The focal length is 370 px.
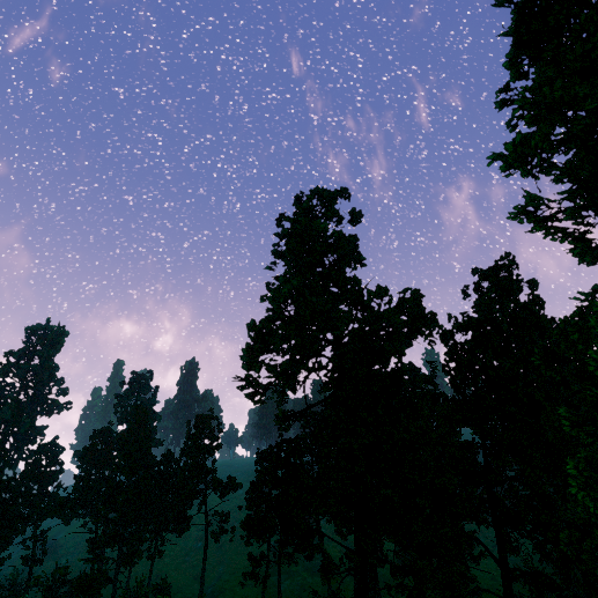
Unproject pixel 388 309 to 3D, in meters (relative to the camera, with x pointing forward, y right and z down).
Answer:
(34.75, 8.35, 1.03)

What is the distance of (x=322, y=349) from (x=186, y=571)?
6530 cm

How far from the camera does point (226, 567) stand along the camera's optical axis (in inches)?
2785

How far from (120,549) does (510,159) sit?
71793 mm

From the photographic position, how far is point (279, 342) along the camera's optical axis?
35253mm

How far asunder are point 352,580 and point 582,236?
73471 mm

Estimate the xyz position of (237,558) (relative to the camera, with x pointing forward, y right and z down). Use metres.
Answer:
(73.69, -12.41, 52.73)

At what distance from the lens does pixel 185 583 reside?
67652 millimetres

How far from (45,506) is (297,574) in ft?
146

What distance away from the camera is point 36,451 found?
6664 cm

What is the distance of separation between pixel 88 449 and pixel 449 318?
6826 centimetres

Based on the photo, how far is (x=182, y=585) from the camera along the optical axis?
66594 mm

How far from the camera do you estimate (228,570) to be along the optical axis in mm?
69069

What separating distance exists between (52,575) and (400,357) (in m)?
65.7

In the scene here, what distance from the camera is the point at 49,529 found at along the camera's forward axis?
61.6 m

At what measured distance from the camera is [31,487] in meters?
63.1

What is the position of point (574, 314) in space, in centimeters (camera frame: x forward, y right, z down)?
(1342, 987, 56)

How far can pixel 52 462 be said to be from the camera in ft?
222
